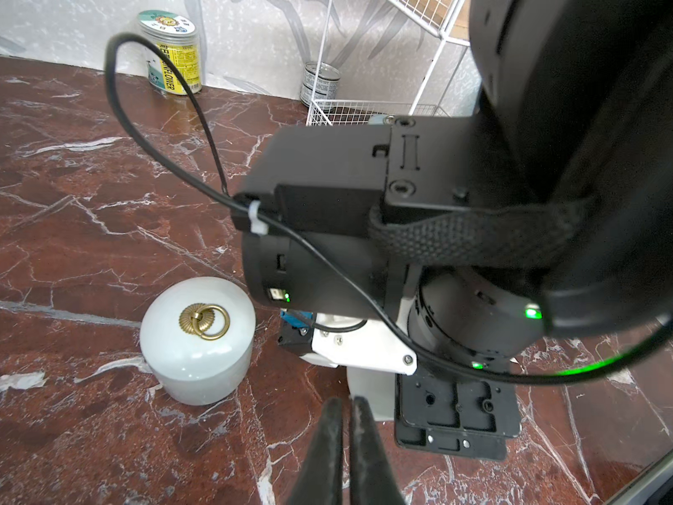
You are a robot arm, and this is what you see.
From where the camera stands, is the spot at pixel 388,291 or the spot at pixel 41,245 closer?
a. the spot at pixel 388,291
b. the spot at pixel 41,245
a. the spot at pixel 388,291
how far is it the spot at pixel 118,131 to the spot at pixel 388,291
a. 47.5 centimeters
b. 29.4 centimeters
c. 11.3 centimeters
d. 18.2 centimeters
a. 47.5 centimeters
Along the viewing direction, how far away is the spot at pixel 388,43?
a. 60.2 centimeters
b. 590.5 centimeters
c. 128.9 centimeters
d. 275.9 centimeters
a. 60.2 centimeters
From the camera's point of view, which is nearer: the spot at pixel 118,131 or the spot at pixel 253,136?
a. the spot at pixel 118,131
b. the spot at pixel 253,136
a. the spot at pixel 118,131
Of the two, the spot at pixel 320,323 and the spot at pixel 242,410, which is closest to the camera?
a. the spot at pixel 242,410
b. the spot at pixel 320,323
b. the spot at pixel 320,323
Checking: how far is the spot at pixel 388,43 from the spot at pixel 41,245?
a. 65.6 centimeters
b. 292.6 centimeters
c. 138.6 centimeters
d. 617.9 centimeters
a. 65.6 centimeters
